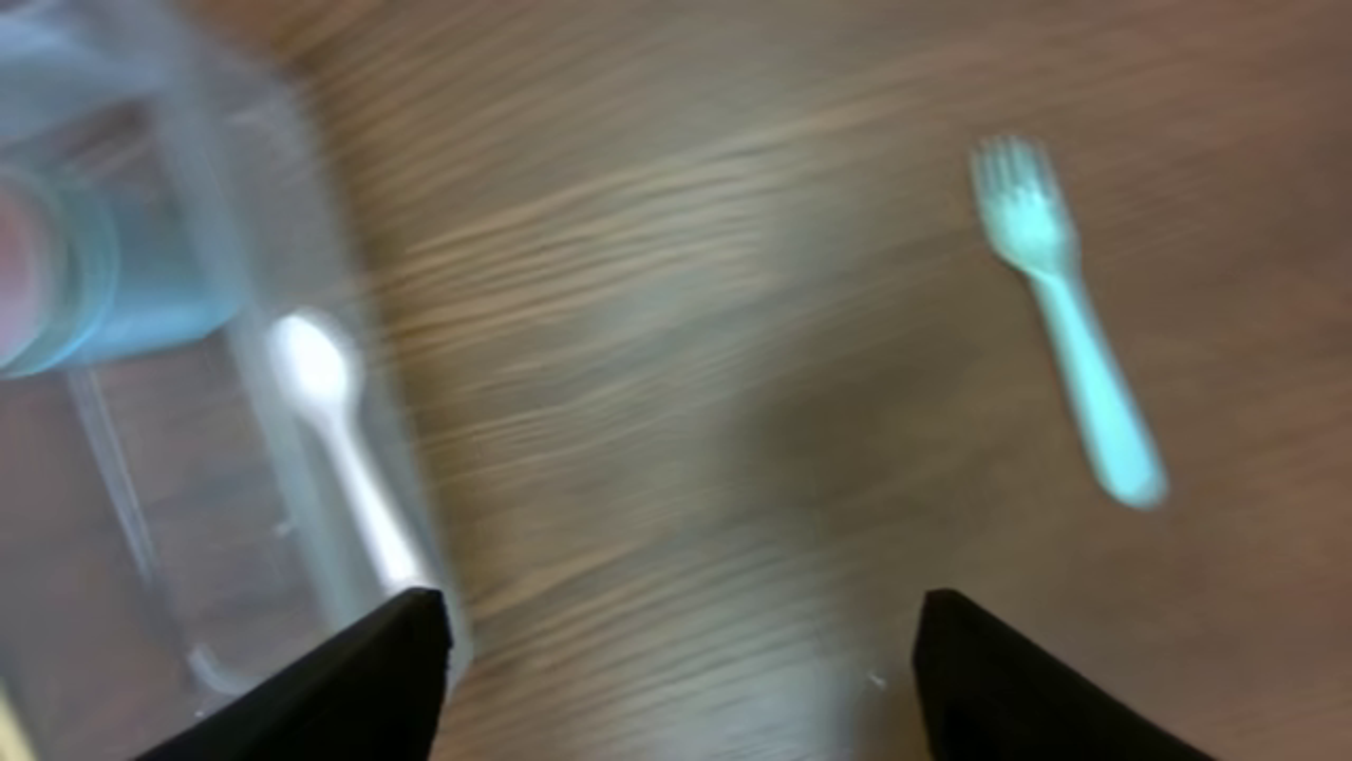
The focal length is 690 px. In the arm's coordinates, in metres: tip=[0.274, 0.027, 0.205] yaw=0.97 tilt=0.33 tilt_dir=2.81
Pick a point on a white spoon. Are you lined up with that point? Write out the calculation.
White spoon: pixel (317, 360)
Going straight down, the gripper lands at: (716, 402)
Error right in the picture ≈ -0.191 m
Error up in the picture ≈ 0.017 m
Picture right, in the arm's axes = (cos(yaw), sin(yaw)) = (cos(0.97), sin(0.97)) = (0.565, 0.825)
Picture up, in the arm's axes = (-sin(yaw), cos(yaw)) = (-0.825, 0.565)
Move = error right * picture right + error up * picture up = -0.191 * (0.565, 0.825) + 0.017 * (-0.825, 0.565) = (-0.122, -0.148) m
New position = tip + move = (0.274, 0.027) + (-0.122, -0.148) = (0.152, -0.121) m
Distance to move = sqrt((-0.122)^2 + (-0.148)^2) = 0.192 m
Lined up (within 0.02 m)? 0.192 >= 0.02, so no
